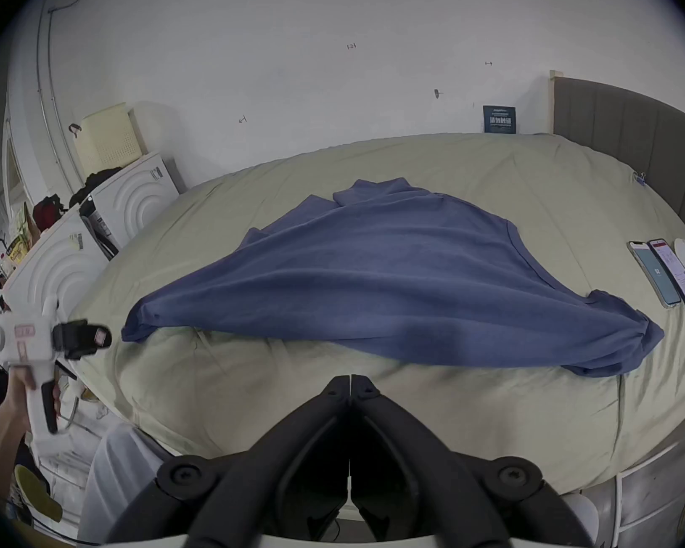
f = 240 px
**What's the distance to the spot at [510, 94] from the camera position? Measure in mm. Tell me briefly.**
Around 718 mm.

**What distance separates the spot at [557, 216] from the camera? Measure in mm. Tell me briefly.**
Close to 298 mm.

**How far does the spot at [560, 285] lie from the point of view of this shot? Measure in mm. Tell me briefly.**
I'd estimate 209 mm.

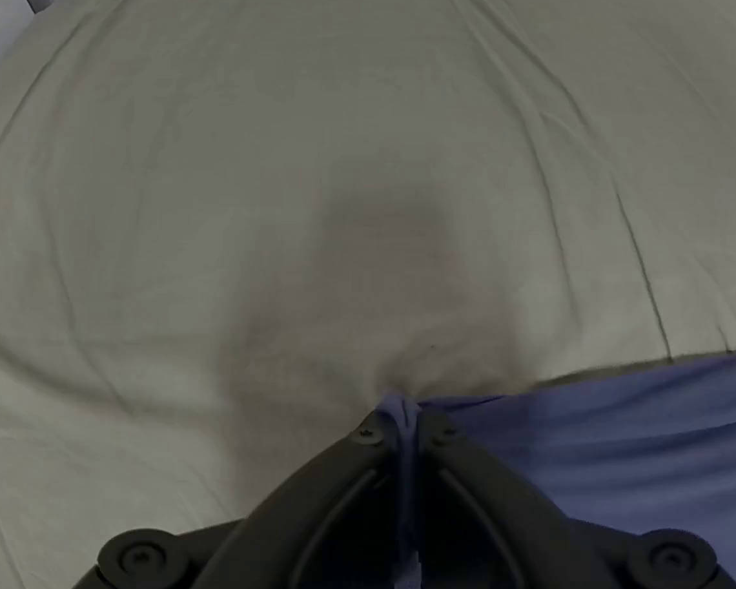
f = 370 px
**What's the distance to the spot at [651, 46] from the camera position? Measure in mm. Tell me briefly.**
Around 168 mm.

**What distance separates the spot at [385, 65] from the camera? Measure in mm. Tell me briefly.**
Close to 173 mm.

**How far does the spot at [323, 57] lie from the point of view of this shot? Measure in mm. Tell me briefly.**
I'd estimate 181 mm.

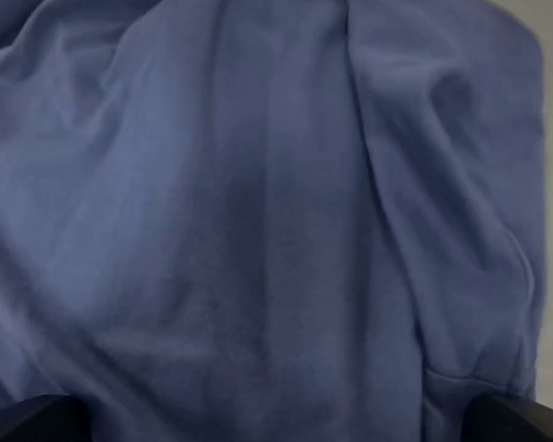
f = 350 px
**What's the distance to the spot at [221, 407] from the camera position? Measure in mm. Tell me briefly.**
Around 83 mm.

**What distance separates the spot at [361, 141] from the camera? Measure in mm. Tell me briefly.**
Close to 109 mm.

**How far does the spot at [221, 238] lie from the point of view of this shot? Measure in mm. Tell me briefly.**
I'd estimate 96 mm.

